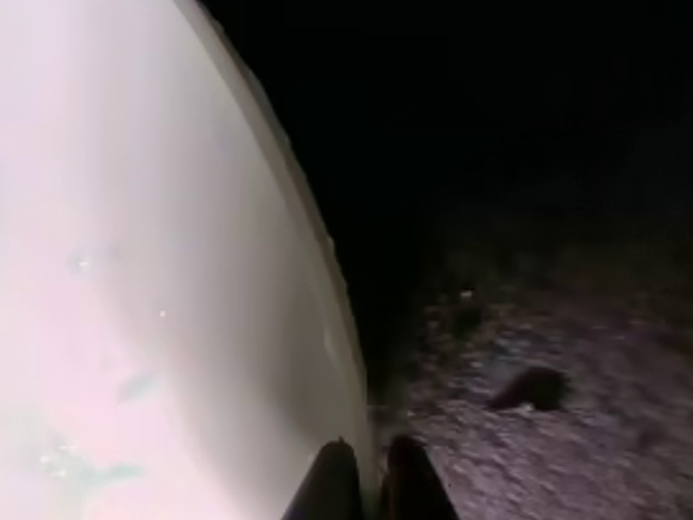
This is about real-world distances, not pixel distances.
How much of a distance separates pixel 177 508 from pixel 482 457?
52mm

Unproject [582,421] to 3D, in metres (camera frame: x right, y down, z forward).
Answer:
(0.040, 0.027, 0.141)

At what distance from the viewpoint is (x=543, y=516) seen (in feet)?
0.478

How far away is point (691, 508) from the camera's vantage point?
14.1 cm

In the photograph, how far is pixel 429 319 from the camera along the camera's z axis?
0.143m

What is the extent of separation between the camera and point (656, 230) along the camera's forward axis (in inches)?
5.25

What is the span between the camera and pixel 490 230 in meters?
0.138

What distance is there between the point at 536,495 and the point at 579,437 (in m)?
0.013

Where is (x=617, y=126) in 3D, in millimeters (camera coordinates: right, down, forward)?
(44, -22, 131)

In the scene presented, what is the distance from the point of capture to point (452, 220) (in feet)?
0.454

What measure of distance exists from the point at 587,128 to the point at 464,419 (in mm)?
54

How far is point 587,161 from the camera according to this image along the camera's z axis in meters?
0.133

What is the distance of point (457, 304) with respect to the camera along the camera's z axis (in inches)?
5.56

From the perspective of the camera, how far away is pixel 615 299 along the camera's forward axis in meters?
0.136

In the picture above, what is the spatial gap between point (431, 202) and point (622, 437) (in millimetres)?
51

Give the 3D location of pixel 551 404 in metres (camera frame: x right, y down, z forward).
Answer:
(0.035, 0.024, 0.142)
